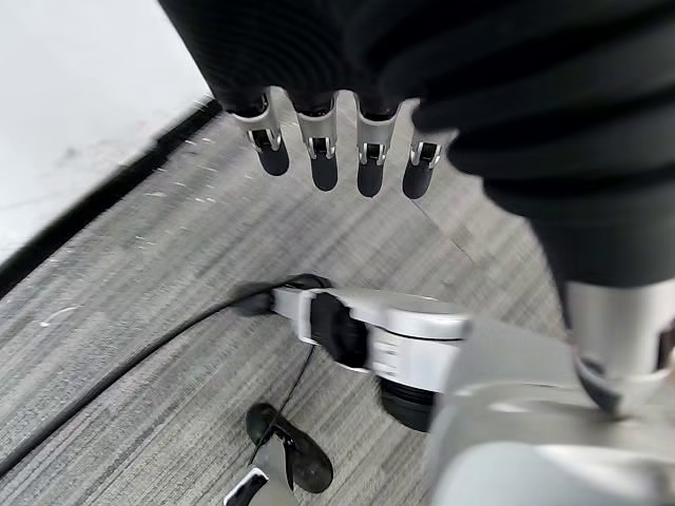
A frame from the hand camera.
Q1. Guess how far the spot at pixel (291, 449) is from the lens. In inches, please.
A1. 22.1

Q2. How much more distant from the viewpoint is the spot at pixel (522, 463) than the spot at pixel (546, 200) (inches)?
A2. 2.1

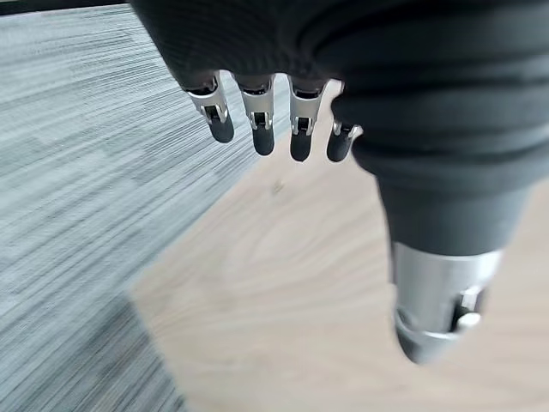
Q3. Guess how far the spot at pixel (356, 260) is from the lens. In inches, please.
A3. 7.2

